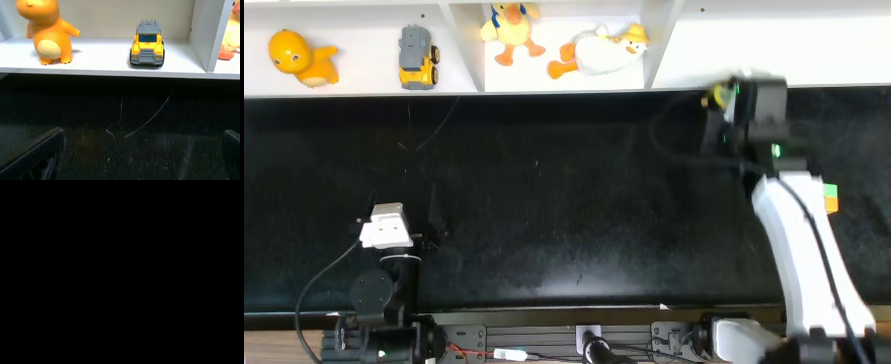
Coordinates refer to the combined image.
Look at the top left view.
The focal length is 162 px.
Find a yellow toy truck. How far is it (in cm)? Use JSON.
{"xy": [147, 44], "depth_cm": 28.4}
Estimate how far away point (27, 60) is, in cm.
34.6
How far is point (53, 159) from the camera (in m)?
0.087
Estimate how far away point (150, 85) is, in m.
0.427
